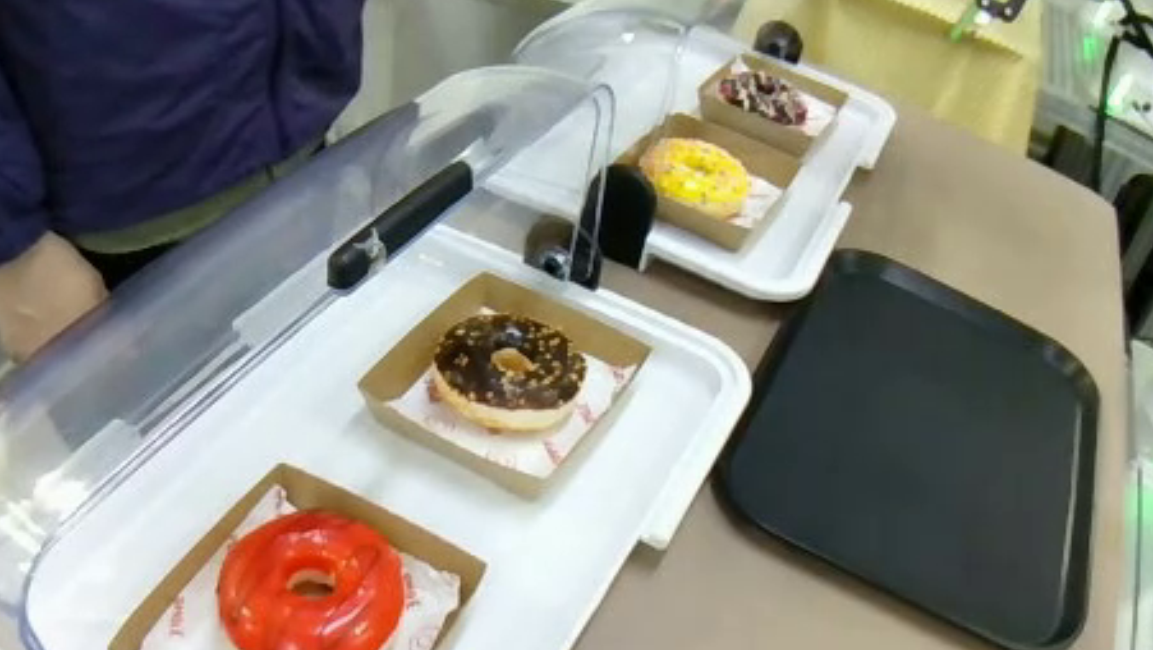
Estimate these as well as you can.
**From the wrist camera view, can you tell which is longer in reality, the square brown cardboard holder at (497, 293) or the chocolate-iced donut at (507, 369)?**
The square brown cardboard holder.

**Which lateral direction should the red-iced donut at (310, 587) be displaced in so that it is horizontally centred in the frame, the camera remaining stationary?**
Right.

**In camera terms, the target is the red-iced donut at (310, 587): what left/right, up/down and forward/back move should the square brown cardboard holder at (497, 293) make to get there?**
3.5 inches to the left / 6.8 inches down / 7.0 inches back.

